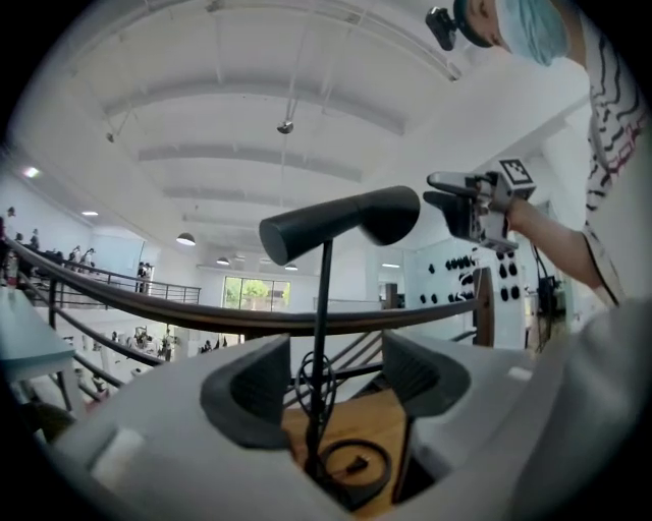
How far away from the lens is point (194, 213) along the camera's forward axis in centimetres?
428.5

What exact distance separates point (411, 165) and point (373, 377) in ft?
11.98

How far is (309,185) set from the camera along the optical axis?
12.786 feet

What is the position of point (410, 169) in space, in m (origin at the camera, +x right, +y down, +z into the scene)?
(1.413, -1.596, 2.335)

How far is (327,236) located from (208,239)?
7.84m

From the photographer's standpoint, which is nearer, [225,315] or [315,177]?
[225,315]

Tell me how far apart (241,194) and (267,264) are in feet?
10.87

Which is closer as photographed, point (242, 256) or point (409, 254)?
point (409, 254)

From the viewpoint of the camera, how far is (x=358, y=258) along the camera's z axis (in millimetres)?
4155

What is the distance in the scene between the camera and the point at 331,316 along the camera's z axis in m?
0.53

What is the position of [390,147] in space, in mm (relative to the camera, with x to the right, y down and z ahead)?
(1257, -2349, 2685)

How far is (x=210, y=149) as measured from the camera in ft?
8.28

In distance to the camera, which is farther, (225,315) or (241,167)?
(241,167)

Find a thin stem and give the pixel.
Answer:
[324, 305]

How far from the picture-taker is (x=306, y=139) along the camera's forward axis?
103.46 inches

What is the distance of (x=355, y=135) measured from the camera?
2507 mm

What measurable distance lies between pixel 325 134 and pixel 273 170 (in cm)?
157.7

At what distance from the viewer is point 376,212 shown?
241 millimetres
